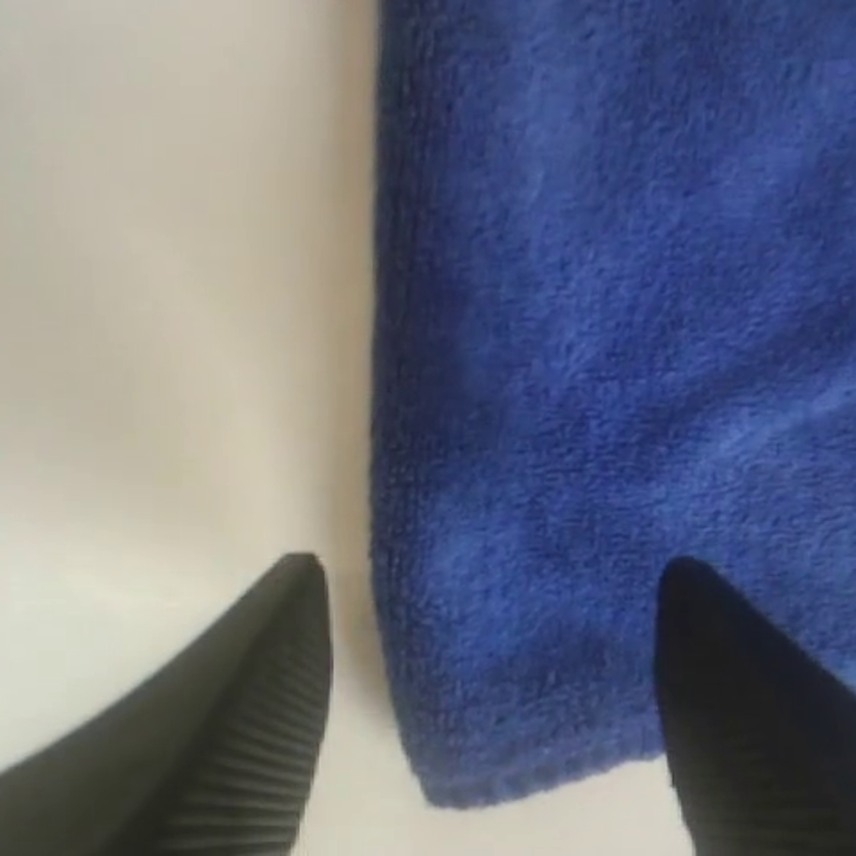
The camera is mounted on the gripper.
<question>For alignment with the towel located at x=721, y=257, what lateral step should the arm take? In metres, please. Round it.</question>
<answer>0.03 metres right</answer>
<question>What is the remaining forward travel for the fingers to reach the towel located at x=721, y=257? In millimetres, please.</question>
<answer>22 millimetres</answer>
